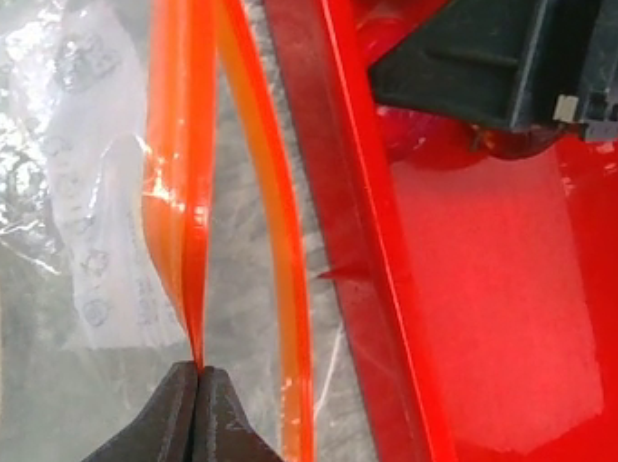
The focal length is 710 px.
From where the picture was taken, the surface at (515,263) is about 44.6 centimeters away.
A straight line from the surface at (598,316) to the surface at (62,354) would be 34.8 centimeters long.
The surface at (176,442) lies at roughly 9.7 centimeters from the camera.
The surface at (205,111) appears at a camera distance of 14.0 centimeters.
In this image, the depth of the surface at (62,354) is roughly 30.2 centimeters.
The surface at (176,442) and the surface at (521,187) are 38.5 centimeters apart.
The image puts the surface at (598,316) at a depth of 48.2 centimeters.
